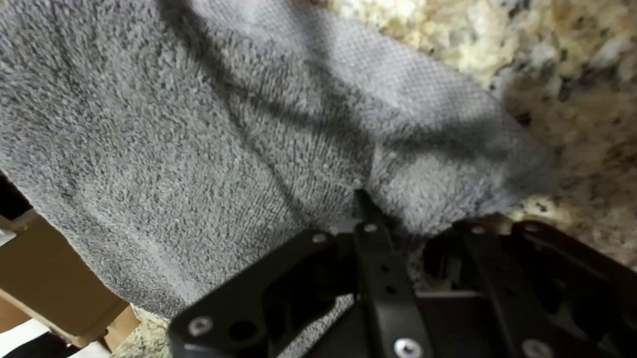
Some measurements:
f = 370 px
Question: What's the distance to the speckled stone counter at pixel (x=572, y=125) from the camera position? Answer in a sentence.
Answer: The speckled stone counter at pixel (x=572, y=125) is at a depth of 12.0 centimetres.

Question: depth of the gray towel at pixel (x=174, y=149)
Answer in a sentence.
Answer: Measured from the camera, the gray towel at pixel (x=174, y=149) is 19.5 centimetres away.

Question: For this image, determine the depth of the point at (x=87, y=317). Answer in a sentence.
Answer: The z-distance from the camera to the point at (x=87, y=317) is 159.5 centimetres.

Question: Report the depth value at the point at (x=518, y=86). Answer in a sentence.
Answer: The range from the camera to the point at (x=518, y=86) is 12.1 centimetres.

